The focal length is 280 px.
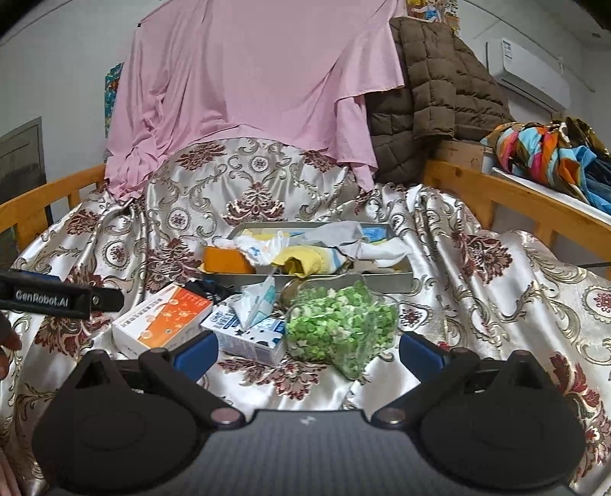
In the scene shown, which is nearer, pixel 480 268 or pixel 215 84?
pixel 480 268

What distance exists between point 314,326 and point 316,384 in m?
0.068

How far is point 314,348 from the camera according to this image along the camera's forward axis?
0.334m

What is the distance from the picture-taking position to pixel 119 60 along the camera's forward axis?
85.5 cm

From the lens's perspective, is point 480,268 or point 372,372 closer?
point 372,372

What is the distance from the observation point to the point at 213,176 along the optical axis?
0.727 meters

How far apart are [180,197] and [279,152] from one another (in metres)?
0.335

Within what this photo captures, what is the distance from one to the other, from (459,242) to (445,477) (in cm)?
52.1

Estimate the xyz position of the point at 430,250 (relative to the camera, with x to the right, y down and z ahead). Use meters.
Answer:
(0.239, -0.030, 0.522)

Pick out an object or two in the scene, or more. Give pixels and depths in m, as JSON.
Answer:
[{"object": "crumpled wrapper", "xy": [256, 301], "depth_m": 0.356}, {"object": "orange block", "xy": [225, 261], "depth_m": 0.463}, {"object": "patterned satin bedspread", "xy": [477, 275], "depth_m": 0.389}, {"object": "blue-and-white carton", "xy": [248, 336], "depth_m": 0.340}, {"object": "shallow metal tray", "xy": [401, 277], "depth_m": 0.427}, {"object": "pink sheet", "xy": [248, 84], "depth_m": 0.996}]

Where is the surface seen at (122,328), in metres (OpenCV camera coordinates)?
(-0.219, 0.074, 0.275)

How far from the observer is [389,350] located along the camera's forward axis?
319 mm

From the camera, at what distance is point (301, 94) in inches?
41.38

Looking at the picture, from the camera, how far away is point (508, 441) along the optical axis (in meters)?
0.038

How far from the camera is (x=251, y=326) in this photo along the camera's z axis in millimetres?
356

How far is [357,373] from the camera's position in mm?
312

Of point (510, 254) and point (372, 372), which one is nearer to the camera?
point (372, 372)

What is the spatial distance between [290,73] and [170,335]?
1.154 m
